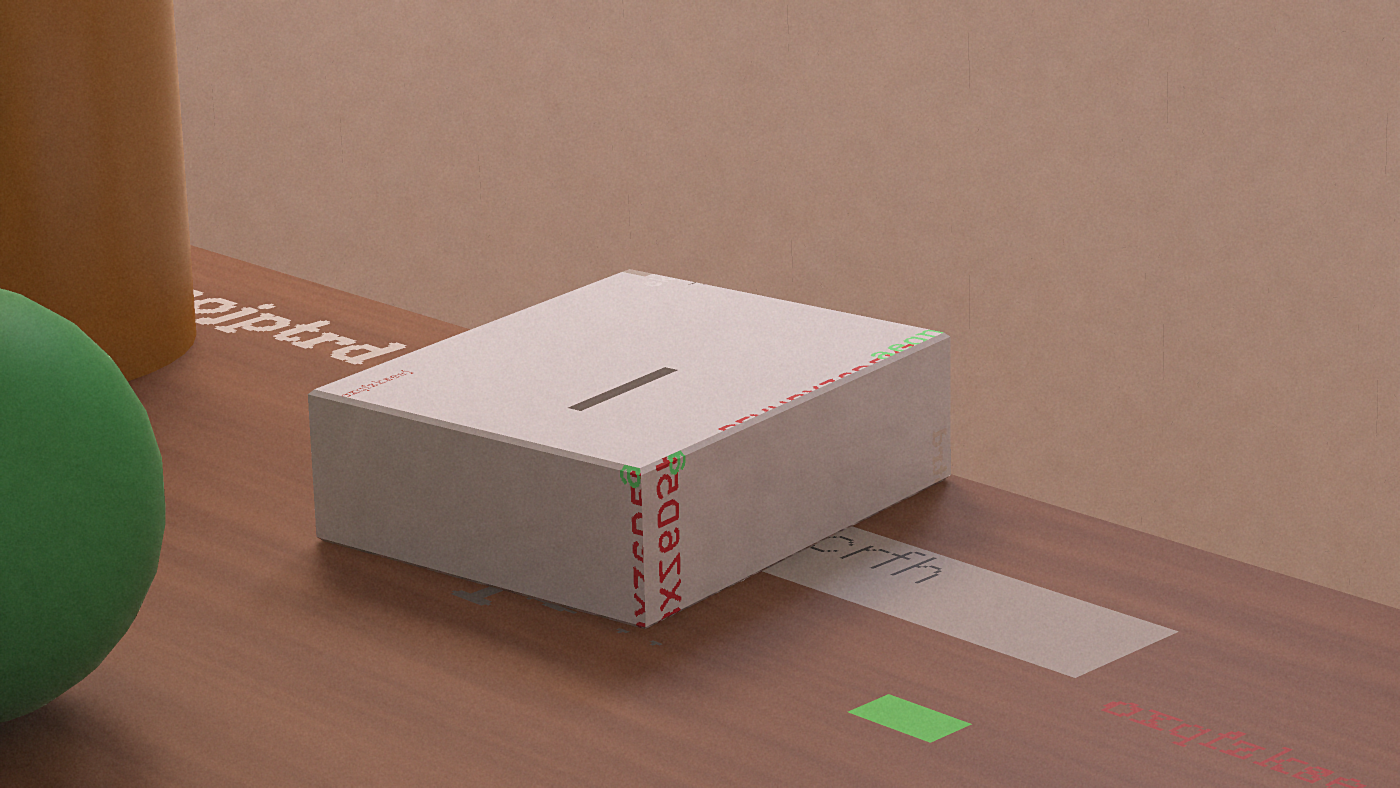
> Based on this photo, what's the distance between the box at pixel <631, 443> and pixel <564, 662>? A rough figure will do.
38 mm
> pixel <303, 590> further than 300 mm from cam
Yes
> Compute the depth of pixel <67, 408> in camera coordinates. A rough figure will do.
530 mm
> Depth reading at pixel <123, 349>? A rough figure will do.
709 mm
